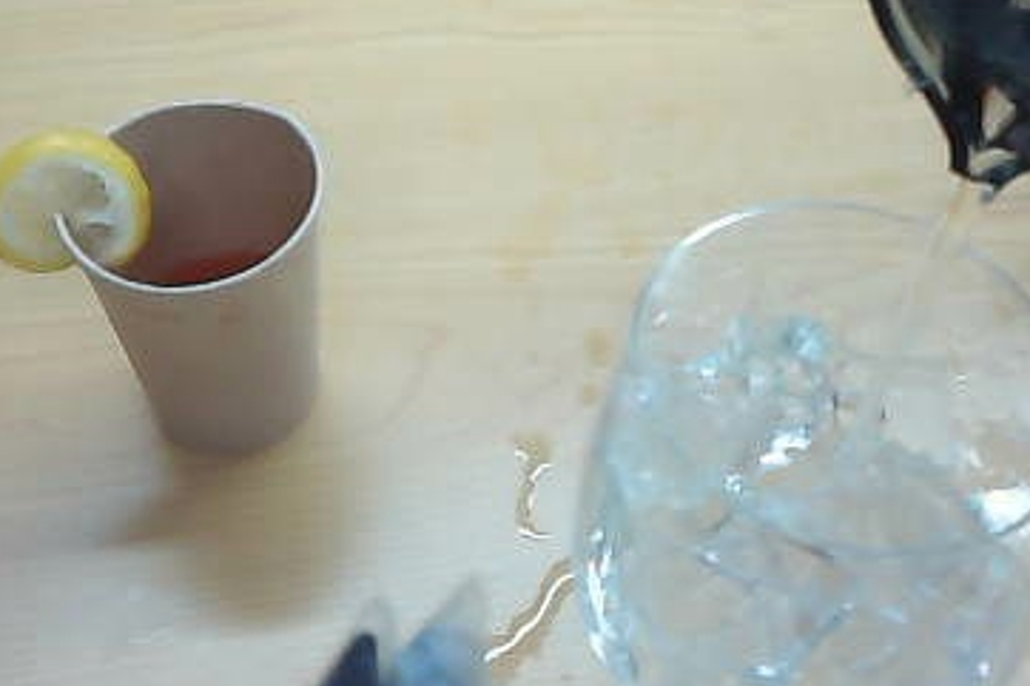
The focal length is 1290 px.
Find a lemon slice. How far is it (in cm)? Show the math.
Position in the image: (72, 175)
Opposite edges: (61, 129), (61, 266)
Apparent span = 266 − 129 = 137 px
Physical span ≈ 3.8 cm
Depth = focal length × physical span ÷ apparent span = 1290 × 3.8 ÷ 137 = 35.8 cm
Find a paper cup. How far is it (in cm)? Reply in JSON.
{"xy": [211, 311], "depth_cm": 34.4}
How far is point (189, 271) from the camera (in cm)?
41.3
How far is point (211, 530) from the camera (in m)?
0.39
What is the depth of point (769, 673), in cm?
35.9
